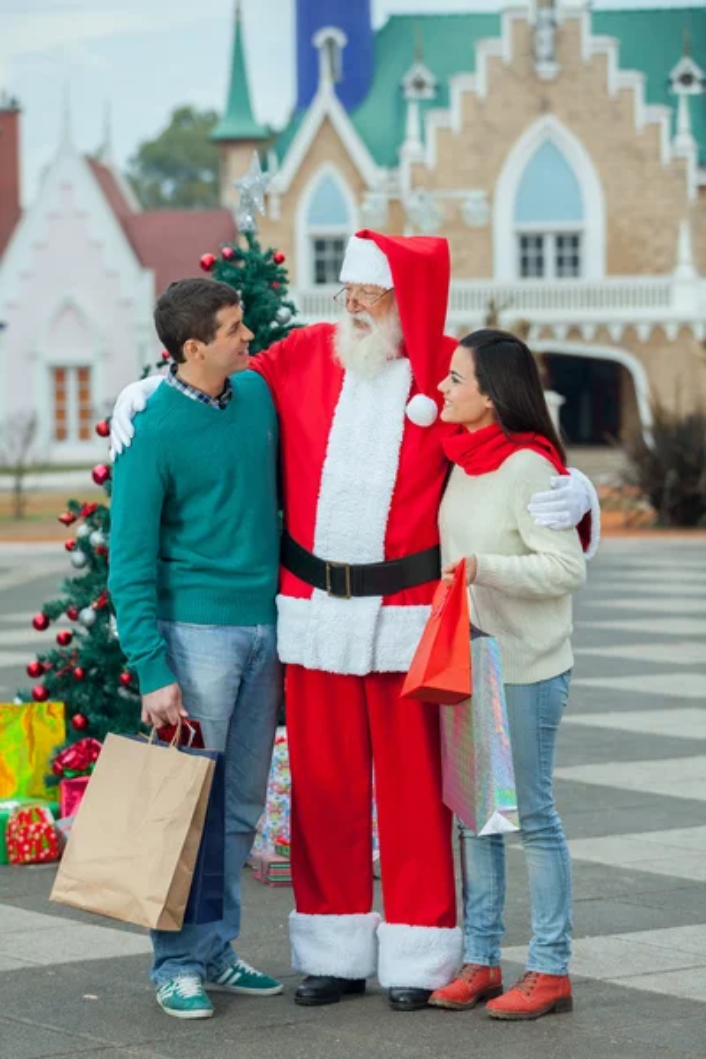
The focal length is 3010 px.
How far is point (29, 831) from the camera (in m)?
9.74
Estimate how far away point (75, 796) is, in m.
9.89
